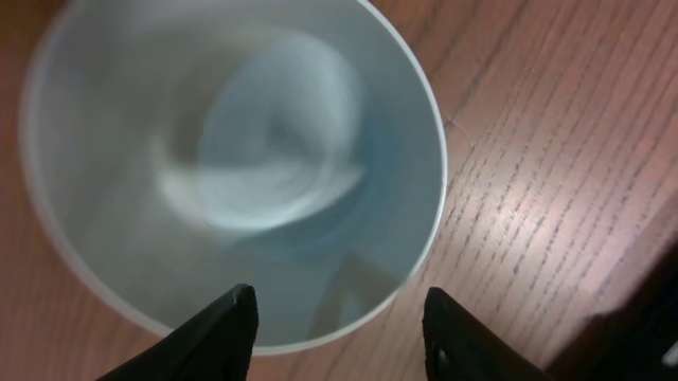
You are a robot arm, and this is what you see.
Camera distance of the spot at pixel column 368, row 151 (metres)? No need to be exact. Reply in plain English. Seen from the camera, the spot at pixel column 368, row 151 lies at a depth of 0.14 m.
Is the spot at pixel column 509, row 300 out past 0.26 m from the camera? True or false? false
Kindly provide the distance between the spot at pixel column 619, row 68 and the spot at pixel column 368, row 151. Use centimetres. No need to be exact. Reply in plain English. Between the spot at pixel column 619, row 68 and the spot at pixel column 368, row 151, the distance is 10 cm.
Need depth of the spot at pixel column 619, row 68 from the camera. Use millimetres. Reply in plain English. In camera coordinates, the spot at pixel column 619, row 68 has a depth of 128 mm.
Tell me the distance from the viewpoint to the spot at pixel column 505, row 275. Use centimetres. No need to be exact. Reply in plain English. The z-distance from the camera to the spot at pixel column 505, row 275 is 16 cm.
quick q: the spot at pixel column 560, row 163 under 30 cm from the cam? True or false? true
